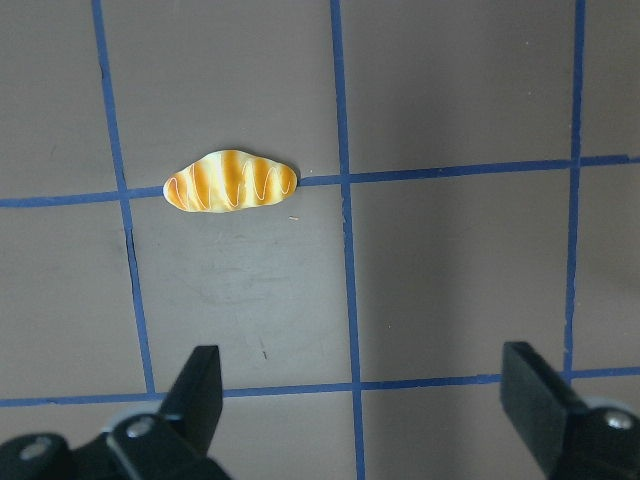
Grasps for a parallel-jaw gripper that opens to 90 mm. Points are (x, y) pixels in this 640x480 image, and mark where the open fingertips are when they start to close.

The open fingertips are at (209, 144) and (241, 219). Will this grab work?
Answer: Yes

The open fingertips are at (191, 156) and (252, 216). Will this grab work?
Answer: Yes

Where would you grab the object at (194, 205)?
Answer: [[223, 140], [239, 218]]

